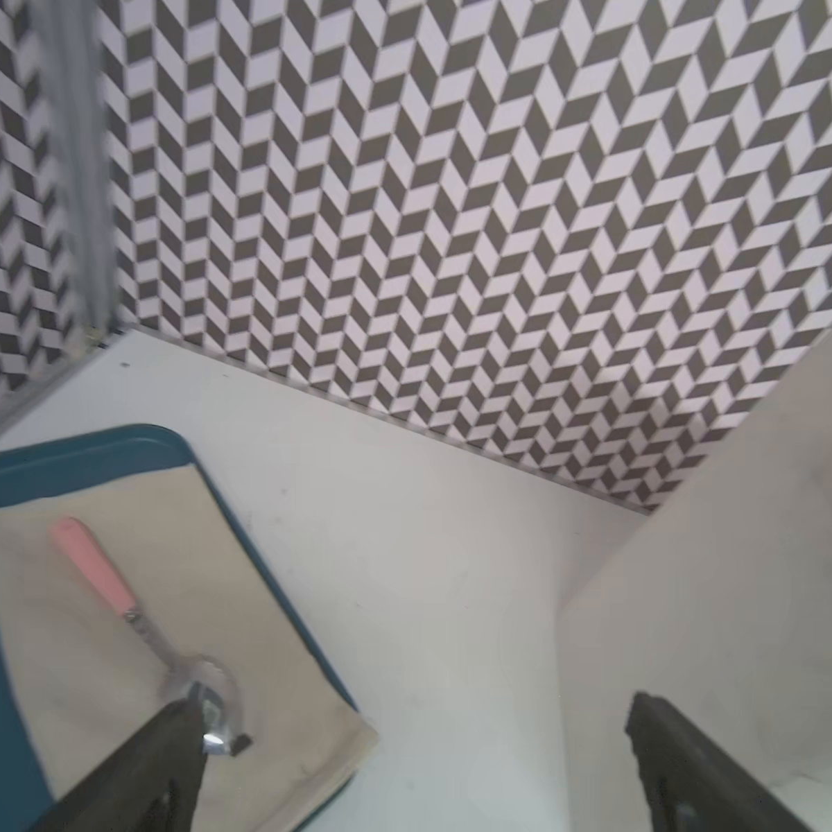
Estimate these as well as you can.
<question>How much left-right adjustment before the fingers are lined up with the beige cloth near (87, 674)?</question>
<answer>Approximately 18.3 cm to the left.</answer>
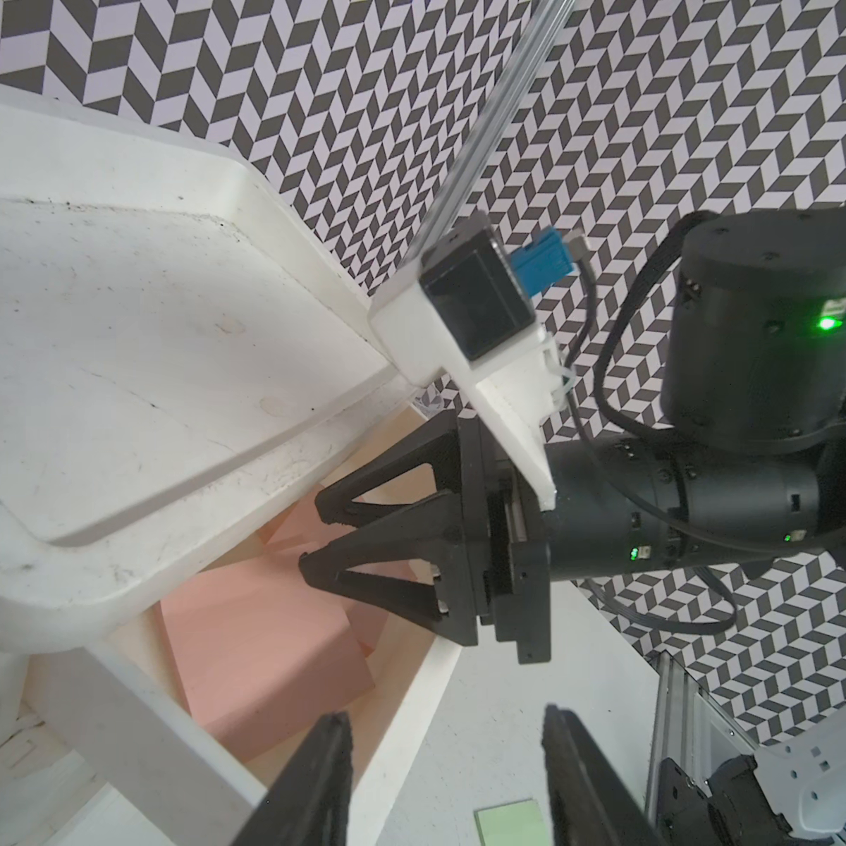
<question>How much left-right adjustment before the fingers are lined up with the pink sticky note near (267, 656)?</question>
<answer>Approximately 7.9 cm to the left.</answer>
